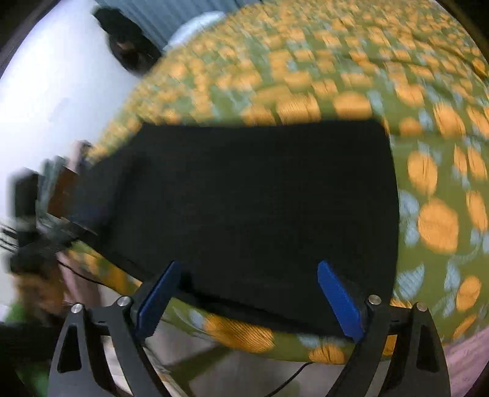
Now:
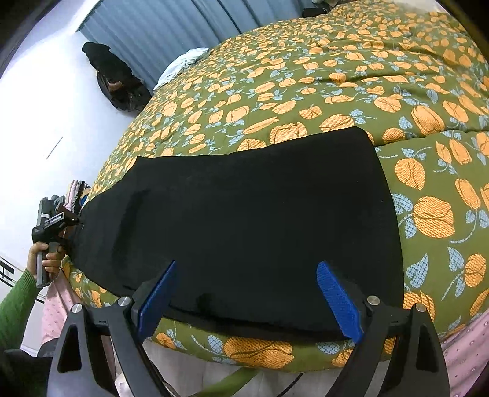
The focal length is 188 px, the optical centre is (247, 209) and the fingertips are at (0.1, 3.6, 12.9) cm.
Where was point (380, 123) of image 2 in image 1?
[398, 111]
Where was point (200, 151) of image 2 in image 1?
[203, 113]
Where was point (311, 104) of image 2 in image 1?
[326, 77]
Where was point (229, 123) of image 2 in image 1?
[236, 87]
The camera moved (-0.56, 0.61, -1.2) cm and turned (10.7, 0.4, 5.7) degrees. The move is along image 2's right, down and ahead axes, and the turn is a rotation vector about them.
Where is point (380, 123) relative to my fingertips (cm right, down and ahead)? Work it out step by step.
In image 1: (398, 111)
Lens distortion: too large to triangulate
Depth ~ 15.3 cm
Right of the camera ~ 14.8 cm
Down from the camera ~ -9.5 cm
From the fingertips = (right, down, depth) - fingertips = (14.8, -9.5, 15.3) - (0.1, 3.6, 12.9) = (14.7, -13.1, 2.4) cm
Between the fingers? no
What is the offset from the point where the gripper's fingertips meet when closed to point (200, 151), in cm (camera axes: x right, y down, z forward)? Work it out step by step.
In image 1: (203, 113)
Lens distortion: too large to triangulate
Depth ~ 26.6 cm
Right of the camera ~ -6.9 cm
Down from the camera ~ -8.7 cm
From the fingertips = (right, down, depth) - fingertips = (-6.9, -8.7, 26.6) - (0.1, 3.6, 12.9) = (-7.0, -12.3, 13.7) cm
Between the fingers? no
